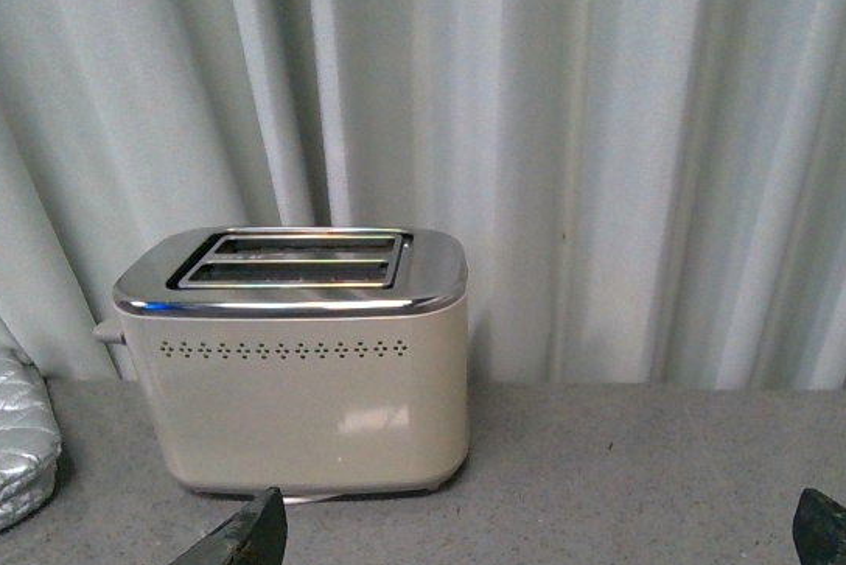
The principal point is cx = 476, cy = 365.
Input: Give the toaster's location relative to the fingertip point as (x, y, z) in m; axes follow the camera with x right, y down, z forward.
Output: [-0.131, -0.031, 0.325]
